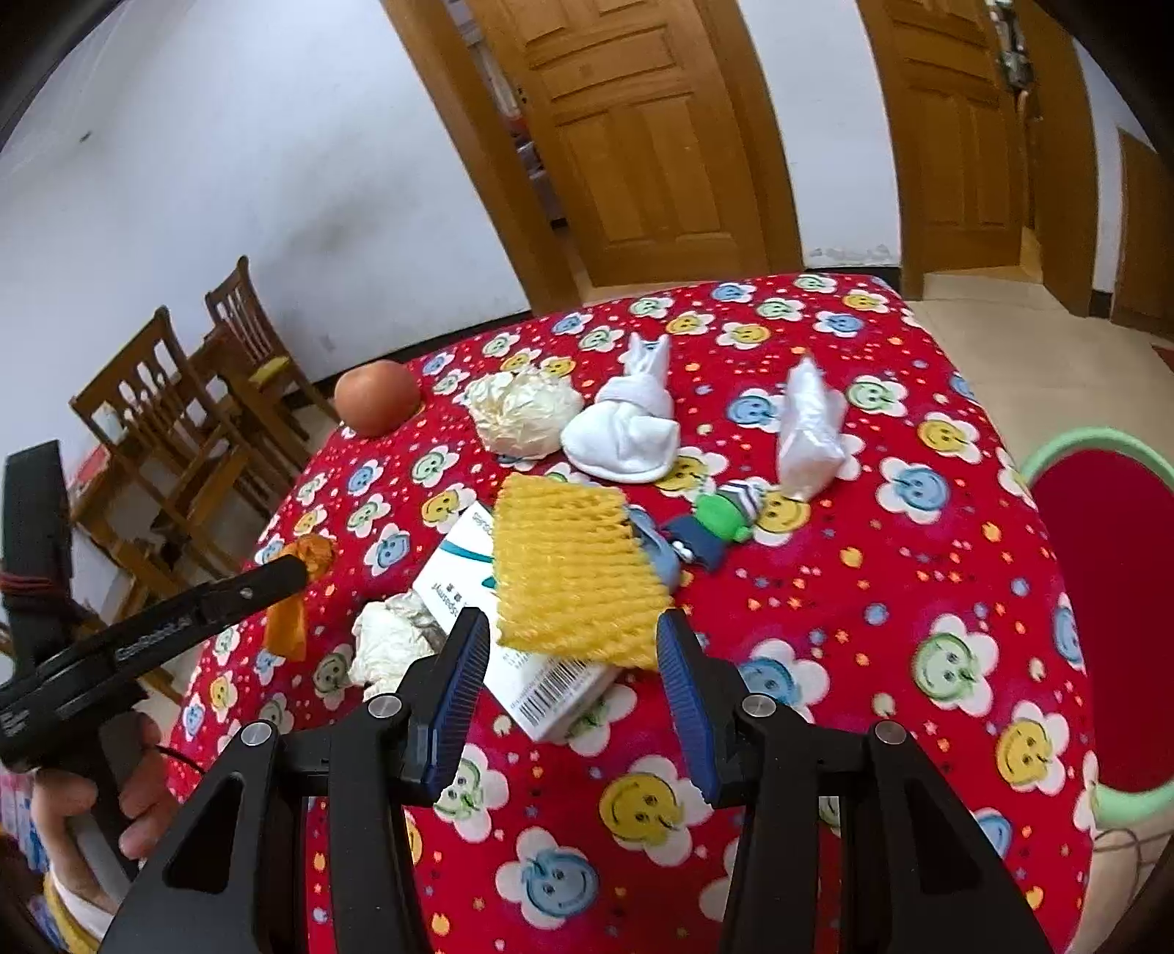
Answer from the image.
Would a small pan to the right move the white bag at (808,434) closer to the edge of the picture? No
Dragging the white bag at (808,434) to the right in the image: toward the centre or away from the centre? Away from the centre
